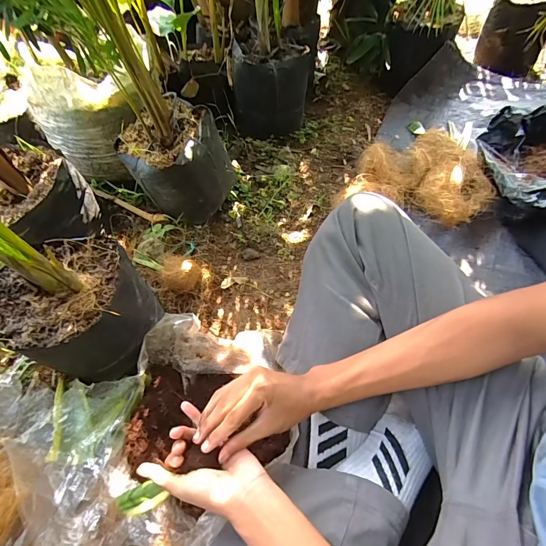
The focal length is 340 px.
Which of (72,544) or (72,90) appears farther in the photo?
(72,90)

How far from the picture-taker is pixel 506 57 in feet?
3.532

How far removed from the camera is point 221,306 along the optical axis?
68.7 centimetres

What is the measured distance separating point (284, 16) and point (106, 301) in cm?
89.1

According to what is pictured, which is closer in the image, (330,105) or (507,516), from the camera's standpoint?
(507,516)

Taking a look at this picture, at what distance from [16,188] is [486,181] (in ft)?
3.085

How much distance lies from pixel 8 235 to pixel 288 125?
73.2 centimetres

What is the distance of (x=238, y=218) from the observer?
78.4 centimetres

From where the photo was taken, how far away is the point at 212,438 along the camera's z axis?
39.0cm

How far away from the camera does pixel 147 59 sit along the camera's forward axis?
0.728 m

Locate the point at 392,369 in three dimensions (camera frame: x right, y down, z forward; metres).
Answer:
(0.145, 0.117, 0.414)

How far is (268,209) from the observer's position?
81.4 centimetres

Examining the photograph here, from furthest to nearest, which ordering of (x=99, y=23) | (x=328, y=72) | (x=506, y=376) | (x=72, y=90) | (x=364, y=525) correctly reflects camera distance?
(x=328, y=72)
(x=72, y=90)
(x=99, y=23)
(x=506, y=376)
(x=364, y=525)

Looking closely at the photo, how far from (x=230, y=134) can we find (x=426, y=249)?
615 millimetres

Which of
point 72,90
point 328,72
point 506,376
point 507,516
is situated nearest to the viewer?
point 507,516

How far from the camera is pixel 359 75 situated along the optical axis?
1.069 meters

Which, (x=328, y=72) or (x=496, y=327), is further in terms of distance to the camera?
(x=328, y=72)

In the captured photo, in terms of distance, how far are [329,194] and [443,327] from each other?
0.502 m

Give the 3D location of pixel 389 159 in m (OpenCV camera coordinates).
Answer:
(0.278, -0.271, 0.812)

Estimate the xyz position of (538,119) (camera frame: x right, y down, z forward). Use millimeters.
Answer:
(643, -371, 826)

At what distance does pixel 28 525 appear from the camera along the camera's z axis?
0.400 metres

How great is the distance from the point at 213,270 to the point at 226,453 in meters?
0.393

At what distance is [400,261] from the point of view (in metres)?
0.467
